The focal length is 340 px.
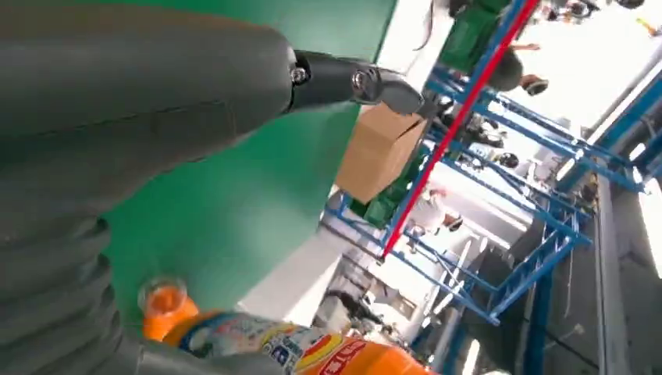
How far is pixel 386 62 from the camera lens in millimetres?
788
